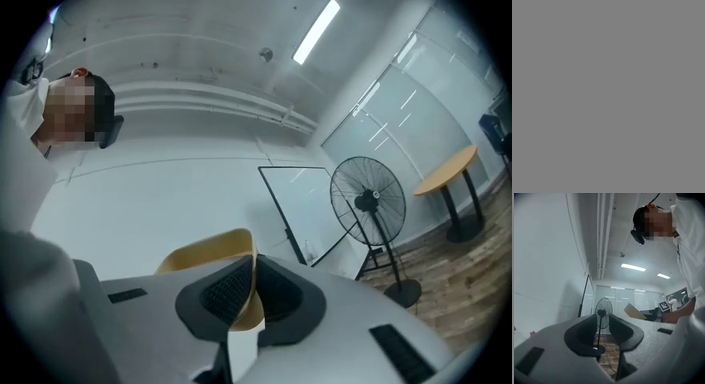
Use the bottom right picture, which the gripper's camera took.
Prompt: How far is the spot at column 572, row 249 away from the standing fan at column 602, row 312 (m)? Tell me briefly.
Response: About 1.54 m apart.

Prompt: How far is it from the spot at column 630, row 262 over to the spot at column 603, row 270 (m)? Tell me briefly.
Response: My estimate is 1.86 m.

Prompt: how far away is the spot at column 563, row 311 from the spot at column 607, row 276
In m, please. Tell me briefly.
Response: I'd say 2.91 m.

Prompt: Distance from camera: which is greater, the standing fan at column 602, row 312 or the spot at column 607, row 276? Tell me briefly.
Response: Looks like the spot at column 607, row 276.

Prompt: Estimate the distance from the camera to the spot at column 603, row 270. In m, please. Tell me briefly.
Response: It's roughly 2.38 m from the lens.

